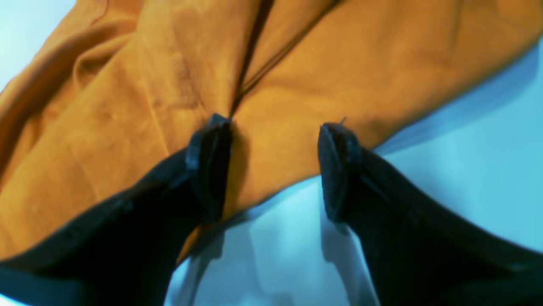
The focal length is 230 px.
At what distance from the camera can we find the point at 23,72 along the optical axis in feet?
0.379

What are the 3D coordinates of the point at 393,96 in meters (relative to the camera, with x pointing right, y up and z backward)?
(0.056, 0.028, -0.110)

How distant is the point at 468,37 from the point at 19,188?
0.745 ft

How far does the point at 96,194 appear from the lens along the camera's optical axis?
4.20 inches

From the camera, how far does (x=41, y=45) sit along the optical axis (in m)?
0.131

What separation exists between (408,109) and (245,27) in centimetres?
8.6

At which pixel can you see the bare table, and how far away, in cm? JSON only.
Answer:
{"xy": [467, 170], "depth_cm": 11.3}

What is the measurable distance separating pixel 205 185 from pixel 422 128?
0.108 m

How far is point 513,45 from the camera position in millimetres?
115

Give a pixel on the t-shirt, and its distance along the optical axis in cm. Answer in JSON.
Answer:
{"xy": [140, 106], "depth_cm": 11.4}

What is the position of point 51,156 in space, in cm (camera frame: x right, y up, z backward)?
(-10.4, 0.0, -10.6)

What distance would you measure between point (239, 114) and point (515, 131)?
5.57 inches

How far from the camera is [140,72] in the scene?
4.48 inches

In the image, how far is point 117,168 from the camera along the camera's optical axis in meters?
0.109

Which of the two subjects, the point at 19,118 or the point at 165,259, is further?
the point at 19,118

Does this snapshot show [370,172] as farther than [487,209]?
No

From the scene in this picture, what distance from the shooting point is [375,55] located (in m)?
0.114

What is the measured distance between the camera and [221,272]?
0.344ft
